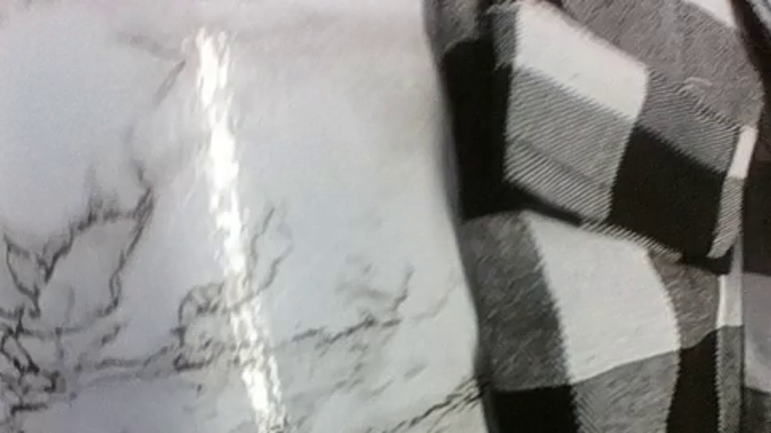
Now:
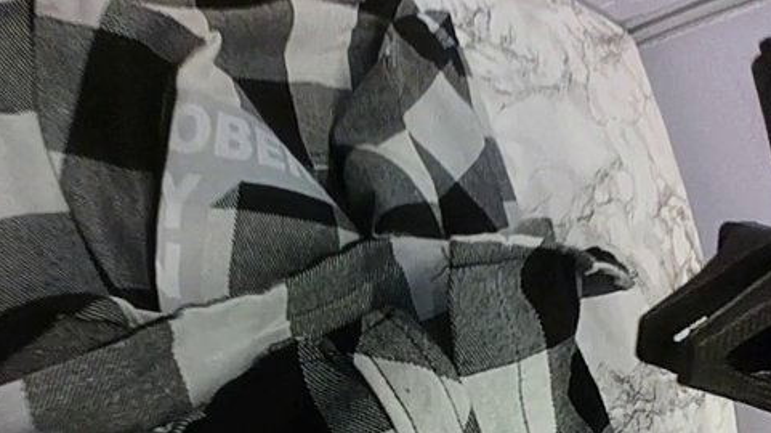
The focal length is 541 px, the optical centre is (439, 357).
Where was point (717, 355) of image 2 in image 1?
moved
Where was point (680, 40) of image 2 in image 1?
out of view
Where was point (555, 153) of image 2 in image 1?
out of view
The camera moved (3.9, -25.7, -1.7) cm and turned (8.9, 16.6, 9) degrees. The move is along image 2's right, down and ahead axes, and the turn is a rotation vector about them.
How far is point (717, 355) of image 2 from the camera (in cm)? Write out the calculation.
In image 1: it moved, so can't triangulate
Estimated depth ≈ 15.2 cm
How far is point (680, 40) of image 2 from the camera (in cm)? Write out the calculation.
In image 1: out of view, so can't triangulate
Estimated depth ≈ 56.2 cm
